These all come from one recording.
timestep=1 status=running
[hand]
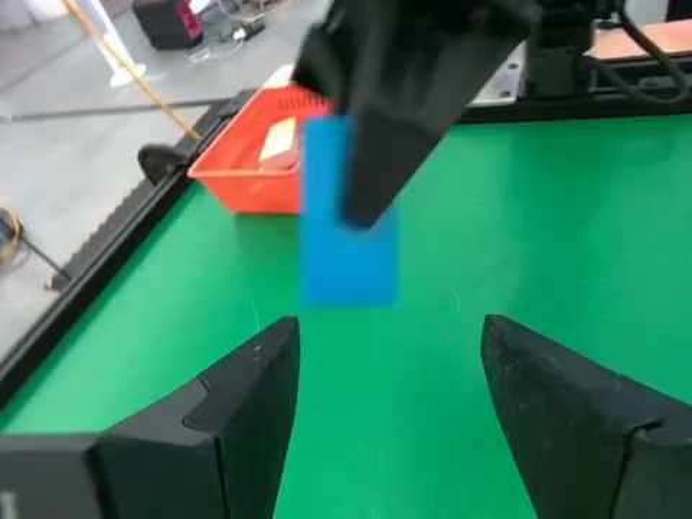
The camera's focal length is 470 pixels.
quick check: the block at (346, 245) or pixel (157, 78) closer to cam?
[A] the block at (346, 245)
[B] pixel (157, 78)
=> [A] the block at (346, 245)
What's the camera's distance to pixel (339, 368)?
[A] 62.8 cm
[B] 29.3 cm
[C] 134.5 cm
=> [B] 29.3 cm
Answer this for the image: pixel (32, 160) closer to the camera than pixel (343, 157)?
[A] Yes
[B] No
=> [B] No
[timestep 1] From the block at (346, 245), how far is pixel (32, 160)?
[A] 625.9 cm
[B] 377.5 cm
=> [B] 377.5 cm
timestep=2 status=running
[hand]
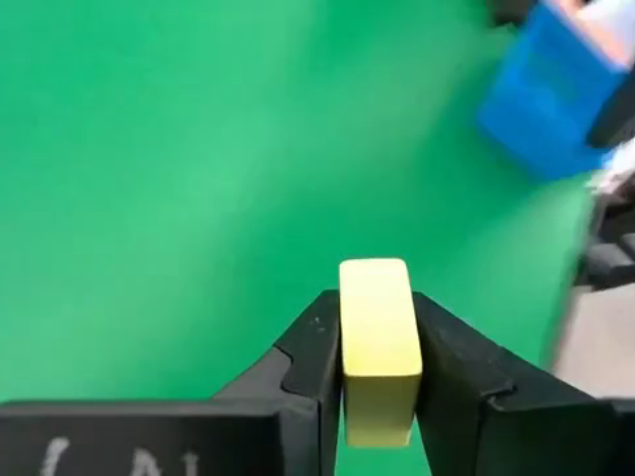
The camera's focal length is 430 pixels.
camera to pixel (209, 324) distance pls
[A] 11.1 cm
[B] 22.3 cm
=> [B] 22.3 cm
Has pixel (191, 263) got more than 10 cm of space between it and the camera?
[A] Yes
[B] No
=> [A] Yes
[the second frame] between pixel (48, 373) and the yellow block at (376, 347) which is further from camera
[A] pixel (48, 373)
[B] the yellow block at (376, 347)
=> [A] pixel (48, 373)
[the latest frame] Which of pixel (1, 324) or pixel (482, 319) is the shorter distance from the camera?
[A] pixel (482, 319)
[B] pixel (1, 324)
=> [B] pixel (1, 324)
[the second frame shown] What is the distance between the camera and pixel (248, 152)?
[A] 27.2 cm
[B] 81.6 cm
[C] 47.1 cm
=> [A] 27.2 cm
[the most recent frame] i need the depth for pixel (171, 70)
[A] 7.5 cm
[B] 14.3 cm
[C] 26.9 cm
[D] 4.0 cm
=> [C] 26.9 cm
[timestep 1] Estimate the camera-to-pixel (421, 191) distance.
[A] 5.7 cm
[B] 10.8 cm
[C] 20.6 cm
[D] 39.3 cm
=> [D] 39.3 cm
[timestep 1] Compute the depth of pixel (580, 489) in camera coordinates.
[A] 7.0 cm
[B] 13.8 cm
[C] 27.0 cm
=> [A] 7.0 cm
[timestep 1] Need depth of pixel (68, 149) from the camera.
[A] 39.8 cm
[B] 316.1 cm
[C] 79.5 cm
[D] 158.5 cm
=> [B] 316.1 cm
